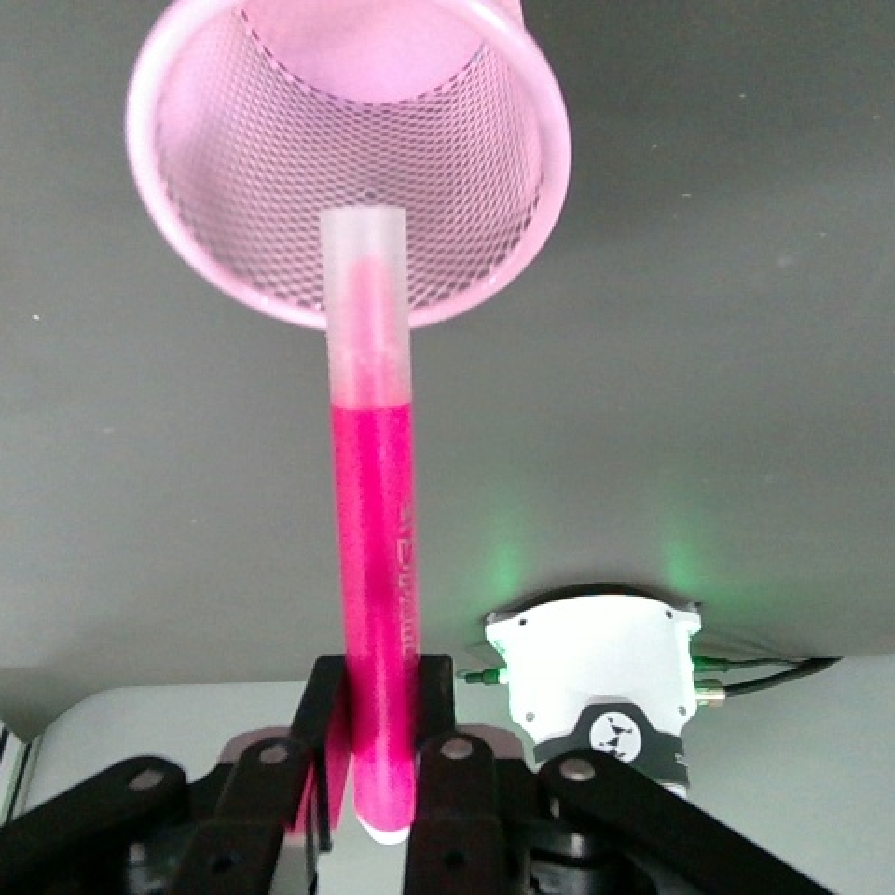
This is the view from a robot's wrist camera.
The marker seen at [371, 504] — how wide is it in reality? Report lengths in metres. 0.015 m.
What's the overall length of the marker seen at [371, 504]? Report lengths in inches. 5.1 in.
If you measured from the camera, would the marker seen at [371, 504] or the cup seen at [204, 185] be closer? The marker.
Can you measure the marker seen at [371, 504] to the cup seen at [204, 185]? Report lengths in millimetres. 88 mm.
